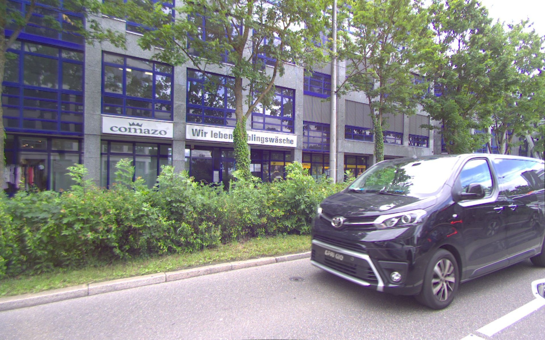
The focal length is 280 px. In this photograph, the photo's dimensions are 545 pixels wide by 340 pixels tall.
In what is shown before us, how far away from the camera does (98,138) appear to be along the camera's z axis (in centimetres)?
1503

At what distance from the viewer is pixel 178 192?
16.8ft

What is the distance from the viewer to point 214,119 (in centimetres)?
1546

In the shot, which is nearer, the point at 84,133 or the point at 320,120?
the point at 84,133

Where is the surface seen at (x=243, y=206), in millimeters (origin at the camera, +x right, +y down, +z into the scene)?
(-621, 659, 5625)

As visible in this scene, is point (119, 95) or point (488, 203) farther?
point (119, 95)

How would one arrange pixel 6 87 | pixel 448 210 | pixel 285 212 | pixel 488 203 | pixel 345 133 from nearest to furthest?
1. pixel 448 210
2. pixel 488 203
3. pixel 285 212
4. pixel 6 87
5. pixel 345 133

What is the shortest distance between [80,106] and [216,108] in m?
6.28

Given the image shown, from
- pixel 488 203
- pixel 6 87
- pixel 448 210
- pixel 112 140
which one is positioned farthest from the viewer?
pixel 112 140

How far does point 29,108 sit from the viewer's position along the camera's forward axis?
38.8 ft

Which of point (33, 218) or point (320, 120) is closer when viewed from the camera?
point (33, 218)

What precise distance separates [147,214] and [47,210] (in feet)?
4.28

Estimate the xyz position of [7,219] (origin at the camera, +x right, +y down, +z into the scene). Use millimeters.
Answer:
(-3723, 631, 3901)

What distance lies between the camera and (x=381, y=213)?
3.81 m

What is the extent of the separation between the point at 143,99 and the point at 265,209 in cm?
1083

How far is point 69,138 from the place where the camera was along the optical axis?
14.5 m

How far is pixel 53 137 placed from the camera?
14.6m

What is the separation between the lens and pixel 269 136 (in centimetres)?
1689

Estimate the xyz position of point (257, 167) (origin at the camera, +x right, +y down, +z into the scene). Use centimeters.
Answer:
(-119, -34, 1970)

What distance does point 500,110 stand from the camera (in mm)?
22871

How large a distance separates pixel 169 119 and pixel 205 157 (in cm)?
422

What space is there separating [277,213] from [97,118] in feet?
35.3

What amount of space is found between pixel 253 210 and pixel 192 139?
9.96 metres
